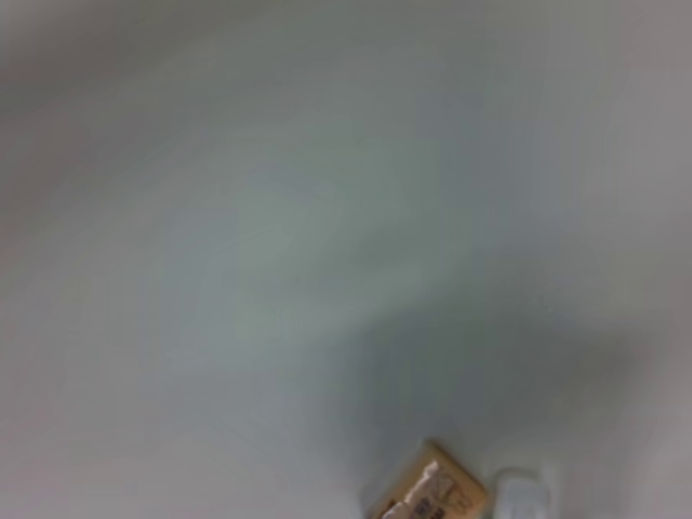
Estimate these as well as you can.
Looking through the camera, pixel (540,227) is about 20.6 cm away.
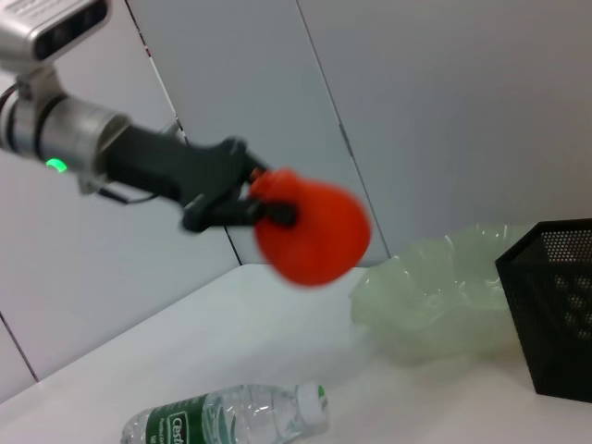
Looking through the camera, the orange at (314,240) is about 41.1 cm away.
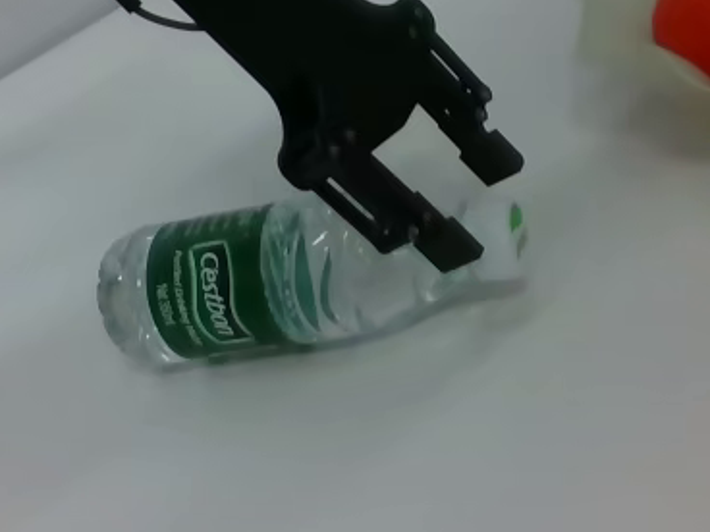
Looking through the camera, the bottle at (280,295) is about 45.1 cm away.
